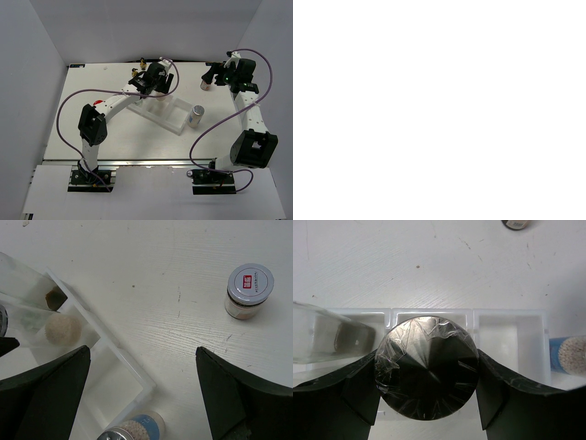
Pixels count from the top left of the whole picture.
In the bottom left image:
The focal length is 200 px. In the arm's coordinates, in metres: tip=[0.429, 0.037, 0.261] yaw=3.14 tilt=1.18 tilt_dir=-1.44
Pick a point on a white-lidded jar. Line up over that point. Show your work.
White-lidded jar: pixel (248, 290)
Spot straight below the gripper: (187, 370)
Error right in the image: about 0.107 m
Error up in the image: about 0.105 m
Image right, in the arm's axes = (cos(yaw), sin(yaw)) = (cos(3.14), sin(3.14)) = (-1.000, 0.002)
Image up, in the arm's axes = (-sin(yaw), cos(yaw)) = (-0.002, -1.000)
Move = error right * image right + error up * image up = 0.107 * (-1.000, 0.002) + 0.105 * (-0.002, -1.000) = (-0.107, -0.105) m
Target = tip + move = (0.429, 0.037) + (-0.107, -0.105) = (0.322, -0.068) m
Length of the move = sqrt((-0.107)^2 + (-0.105)^2) = 0.150 m
Already lined up (within 0.02 m)? 0.150 >= 0.02, so no
